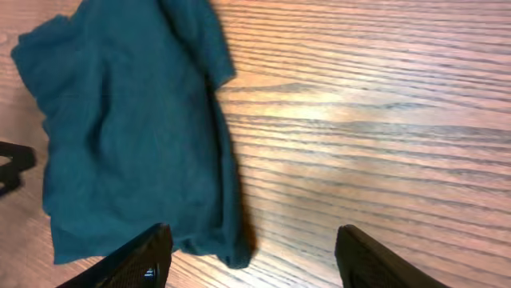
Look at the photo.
- Distance of the fabric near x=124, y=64 from the gripper fingertips in inches?
- Approximately 7.5 inches.
